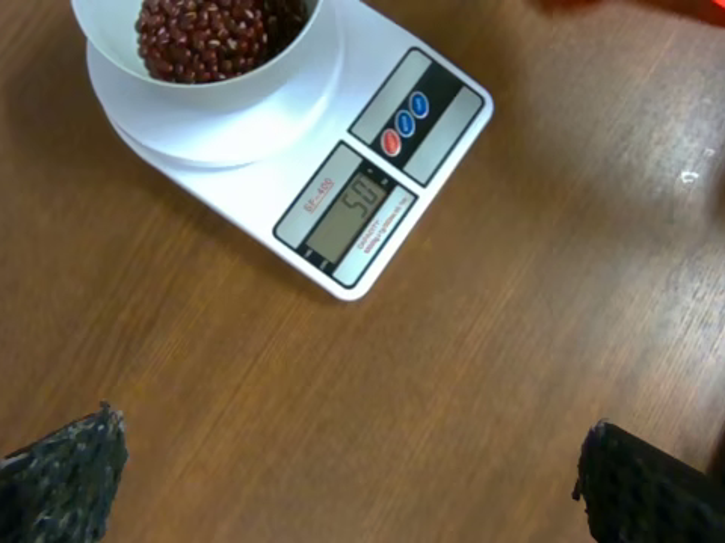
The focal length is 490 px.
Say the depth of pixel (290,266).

around 292 mm

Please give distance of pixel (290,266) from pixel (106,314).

around 112 mm

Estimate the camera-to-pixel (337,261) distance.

around 275 mm

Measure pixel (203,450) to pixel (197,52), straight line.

around 219 mm

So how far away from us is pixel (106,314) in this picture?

around 287 mm

